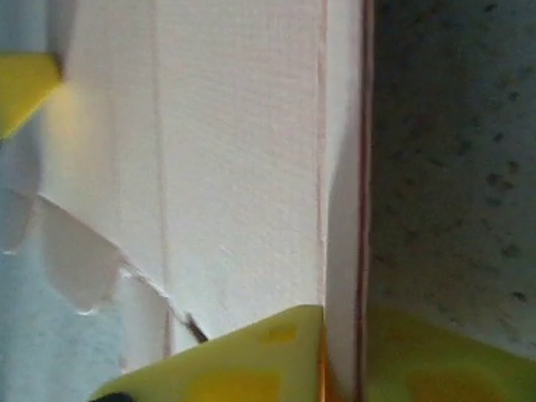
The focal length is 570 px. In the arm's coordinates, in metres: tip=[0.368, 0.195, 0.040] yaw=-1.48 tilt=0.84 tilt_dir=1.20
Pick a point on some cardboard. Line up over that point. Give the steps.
Cardboard: at (192, 159)
Spot straight below the gripper: (445, 279)
Offset right in the picture ≈ -0.086 m
Offset up in the picture ≈ 0.014 m
Picture right, in the arm's axes = (cos(yaw), sin(yaw)) = (cos(-1.48), sin(-1.48)) = (0.091, -0.996)
Picture up, in the arm's axes = (-sin(yaw), cos(yaw)) = (0.996, 0.091)
Move = offset right × picture right + offset up × picture up = -0.086 × (0.091, -0.996) + 0.014 × (0.996, 0.091) = (0.006, 0.087) m
Target = tip + move = (0.368, 0.195) + (0.006, 0.087) = (0.374, 0.282) m
Distance to move = √(0.006² + 0.087²) = 0.087 m
Lined up before the move (within 0.02 m)? 0.087 ≥ 0.02, so no
